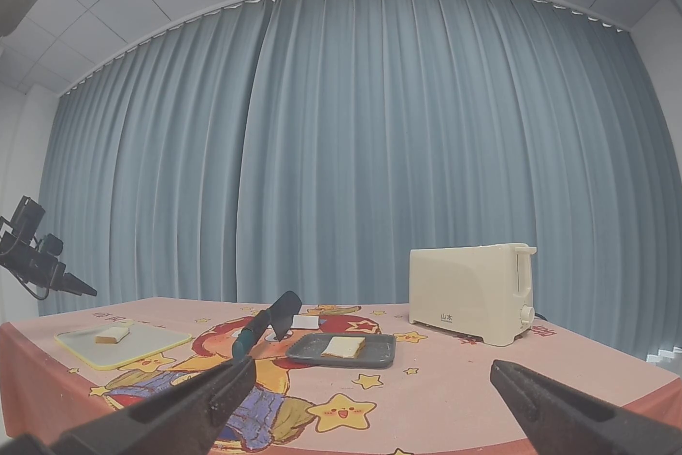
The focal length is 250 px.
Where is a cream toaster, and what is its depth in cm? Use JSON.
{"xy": [476, 292], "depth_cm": 38.8}
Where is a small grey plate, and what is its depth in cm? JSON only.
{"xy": [376, 354], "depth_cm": 34.4}
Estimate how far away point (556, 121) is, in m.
1.239
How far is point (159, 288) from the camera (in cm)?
129.0
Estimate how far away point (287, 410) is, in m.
0.214
